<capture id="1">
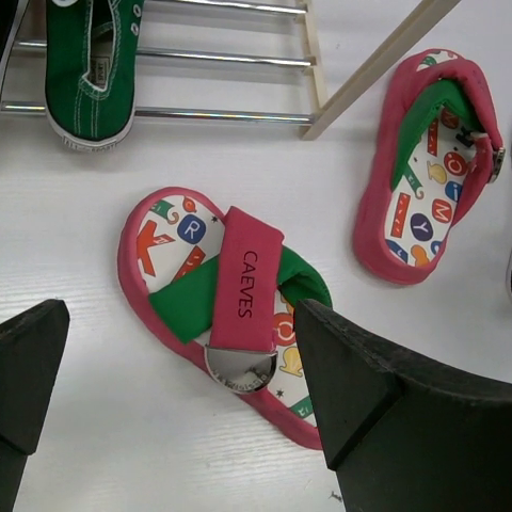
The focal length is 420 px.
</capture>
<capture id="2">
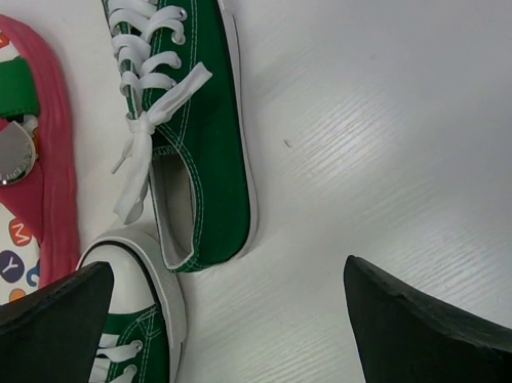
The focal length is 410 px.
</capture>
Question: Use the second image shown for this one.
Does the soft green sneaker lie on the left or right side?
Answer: left

